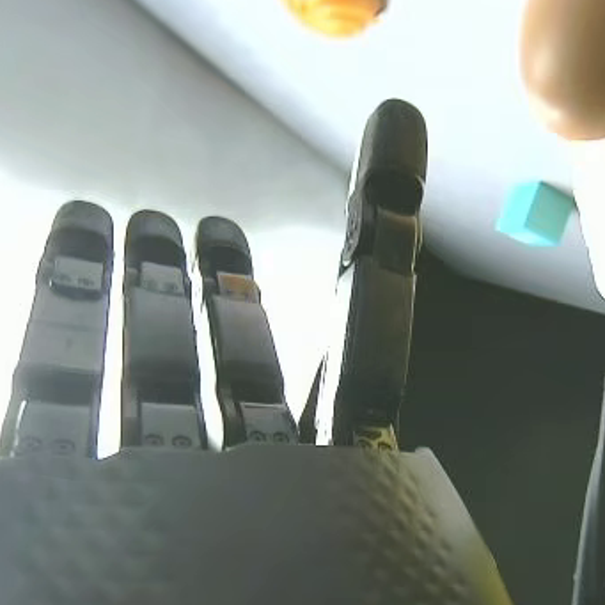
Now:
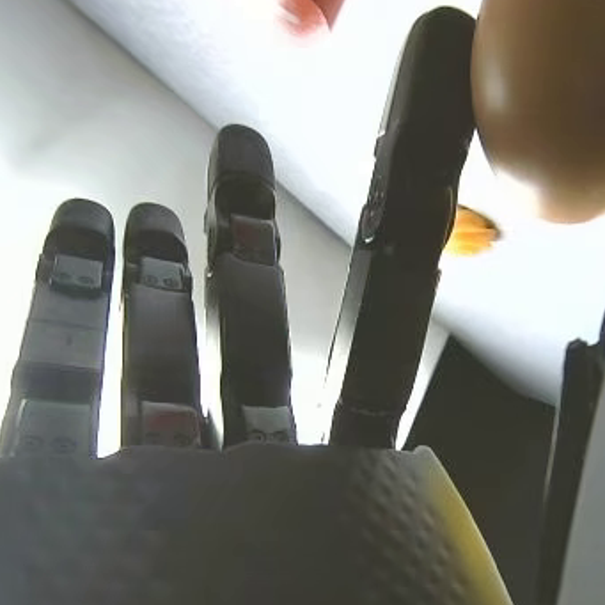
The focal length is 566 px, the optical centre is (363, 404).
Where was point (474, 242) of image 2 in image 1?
[351, 6]
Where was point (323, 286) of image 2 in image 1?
[205, 134]
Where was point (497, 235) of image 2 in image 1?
[381, 0]
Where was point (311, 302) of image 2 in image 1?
[192, 155]
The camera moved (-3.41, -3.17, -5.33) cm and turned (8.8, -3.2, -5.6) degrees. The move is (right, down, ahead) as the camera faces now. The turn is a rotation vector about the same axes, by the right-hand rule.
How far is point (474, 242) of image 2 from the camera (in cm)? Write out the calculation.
In image 1: (351, 6)
Lens distortion: too large to triangulate
Estimated depth: about 27.0 cm
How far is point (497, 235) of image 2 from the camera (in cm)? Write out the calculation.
In image 1: (381, 0)
Lens distortion: too large to triangulate
Estimated depth: about 27.3 cm
